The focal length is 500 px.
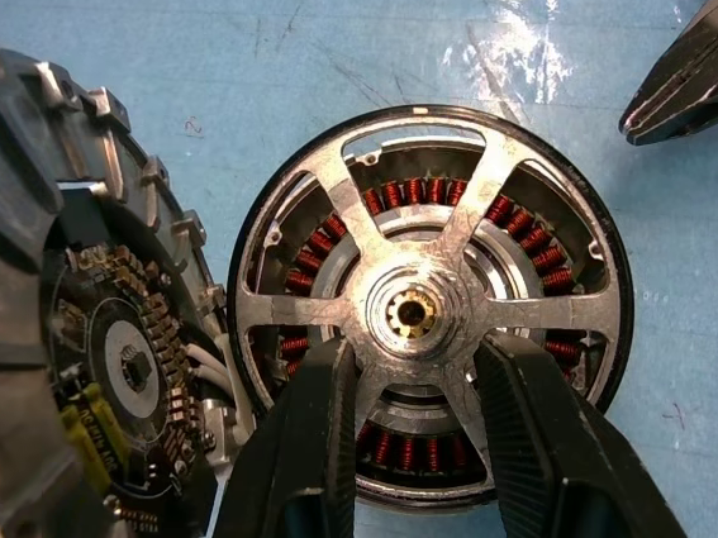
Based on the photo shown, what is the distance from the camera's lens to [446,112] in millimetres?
107

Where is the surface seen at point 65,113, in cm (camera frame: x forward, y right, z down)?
(8.3, -4.8, -2.6)

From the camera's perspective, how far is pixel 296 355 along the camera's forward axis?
0.112 m

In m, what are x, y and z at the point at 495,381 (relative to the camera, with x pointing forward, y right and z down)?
(0.083, 0.023, 0.019)

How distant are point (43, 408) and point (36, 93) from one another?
0.048m

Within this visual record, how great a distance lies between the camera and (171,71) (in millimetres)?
204

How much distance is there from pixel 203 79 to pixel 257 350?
0.135m

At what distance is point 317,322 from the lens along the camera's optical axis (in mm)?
104

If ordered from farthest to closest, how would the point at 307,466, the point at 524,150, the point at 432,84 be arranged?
the point at 432,84
the point at 524,150
the point at 307,466

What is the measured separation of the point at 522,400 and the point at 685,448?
0.090 metres

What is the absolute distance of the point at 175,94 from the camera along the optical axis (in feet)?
0.657

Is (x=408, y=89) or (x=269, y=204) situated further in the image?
(x=408, y=89)

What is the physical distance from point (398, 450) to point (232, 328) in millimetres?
44

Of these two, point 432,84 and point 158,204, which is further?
point 432,84

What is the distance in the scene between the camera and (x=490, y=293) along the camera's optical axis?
10.9 cm

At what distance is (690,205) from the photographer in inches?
5.89

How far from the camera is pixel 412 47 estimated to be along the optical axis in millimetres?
186
